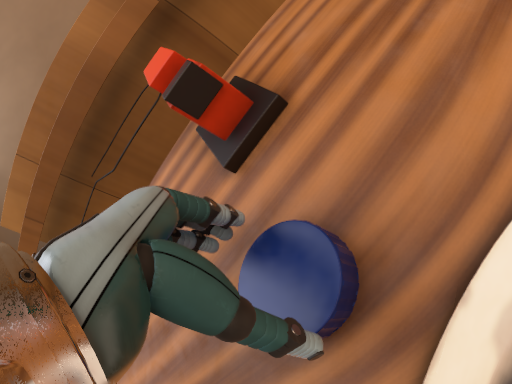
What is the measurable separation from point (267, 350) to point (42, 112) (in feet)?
4.06

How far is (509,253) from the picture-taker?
83 millimetres

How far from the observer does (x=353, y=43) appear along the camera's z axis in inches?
8.81

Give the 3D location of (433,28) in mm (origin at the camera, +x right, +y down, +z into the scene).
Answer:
(152, -140, 162)

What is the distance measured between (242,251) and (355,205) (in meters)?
0.11

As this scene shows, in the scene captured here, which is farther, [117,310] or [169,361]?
[169,361]

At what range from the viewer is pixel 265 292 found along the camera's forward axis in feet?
0.54

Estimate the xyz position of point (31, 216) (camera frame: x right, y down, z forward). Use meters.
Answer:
(-0.955, 0.104, 0.848)

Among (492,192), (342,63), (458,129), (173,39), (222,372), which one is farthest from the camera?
(173,39)

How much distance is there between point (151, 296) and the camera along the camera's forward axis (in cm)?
7.1

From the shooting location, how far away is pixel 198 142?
36.7 centimetres

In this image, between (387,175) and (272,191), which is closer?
(387,175)

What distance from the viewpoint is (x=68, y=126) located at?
771 mm

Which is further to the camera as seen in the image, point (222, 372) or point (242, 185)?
point (242, 185)

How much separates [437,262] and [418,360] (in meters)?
0.06

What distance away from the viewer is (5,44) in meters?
0.76

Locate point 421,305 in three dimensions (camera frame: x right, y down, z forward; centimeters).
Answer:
(9.1, 6.2, 11.7)

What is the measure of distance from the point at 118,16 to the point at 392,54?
2.845ft

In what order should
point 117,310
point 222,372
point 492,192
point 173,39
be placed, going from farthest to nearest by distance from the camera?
point 173,39, point 222,372, point 492,192, point 117,310

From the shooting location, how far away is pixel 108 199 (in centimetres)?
119.9

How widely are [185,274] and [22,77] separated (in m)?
1.57

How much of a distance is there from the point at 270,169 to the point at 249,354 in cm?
16.0

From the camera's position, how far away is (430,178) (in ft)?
0.46
